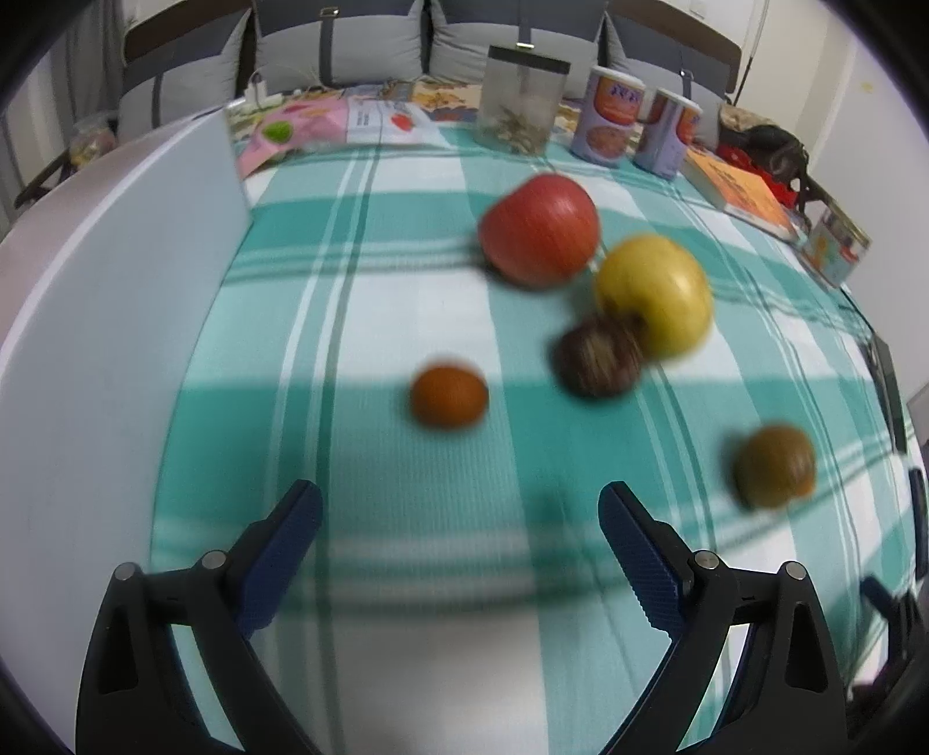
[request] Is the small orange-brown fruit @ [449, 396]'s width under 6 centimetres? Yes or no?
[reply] Yes.
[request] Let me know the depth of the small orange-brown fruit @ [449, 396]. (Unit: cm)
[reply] About 13.1 centimetres from the camera.
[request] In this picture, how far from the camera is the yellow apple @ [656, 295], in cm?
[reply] That's 14.1 centimetres.
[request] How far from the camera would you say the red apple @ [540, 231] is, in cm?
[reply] Depth: 16.1 centimetres.
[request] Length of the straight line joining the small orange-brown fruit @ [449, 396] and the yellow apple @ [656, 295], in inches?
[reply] Looks like 4.1 inches.
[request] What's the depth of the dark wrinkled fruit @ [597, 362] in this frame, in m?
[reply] Roughly 0.152 metres.
